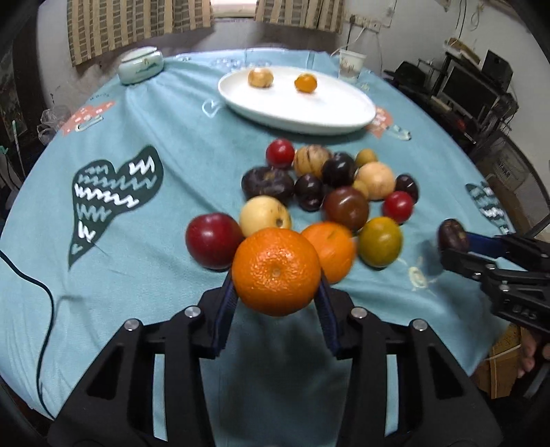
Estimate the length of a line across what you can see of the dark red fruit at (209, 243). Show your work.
Real span ≈ 3.8 cm
Edges: (199, 264), (225, 214)
Span in pixels = sqrt((225 - 199)^2 + (264 - 214)^2) = 56 px
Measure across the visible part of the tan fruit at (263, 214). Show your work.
Real span ≈ 3.5 cm
Edges: (239, 219), (287, 210)
Span in pixels = sqrt((287 - 239)^2 + (219 - 210)^2) = 49 px
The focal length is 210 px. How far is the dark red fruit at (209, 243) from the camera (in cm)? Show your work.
Distance from the camera = focal length * real span / span in pixels = 210 * 3.8 / 56 = 14.2 cm
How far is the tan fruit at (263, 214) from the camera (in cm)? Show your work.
Distance from the camera = focal length * real span / span in pixels = 210 * 3.5 / 49 = 15.0 cm
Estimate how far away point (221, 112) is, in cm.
27.9
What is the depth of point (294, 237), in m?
0.106
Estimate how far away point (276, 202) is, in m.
0.153
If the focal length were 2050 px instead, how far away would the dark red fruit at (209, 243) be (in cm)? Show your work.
Distance from the camera = focal length * real span / span in pixels = 2050 * 3.8 / 56 = 139.1 cm
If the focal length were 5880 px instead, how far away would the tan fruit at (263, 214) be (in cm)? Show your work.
Distance from the camera = focal length * real span / span in pixels = 5880 * 3.5 / 49 = 420.0 cm
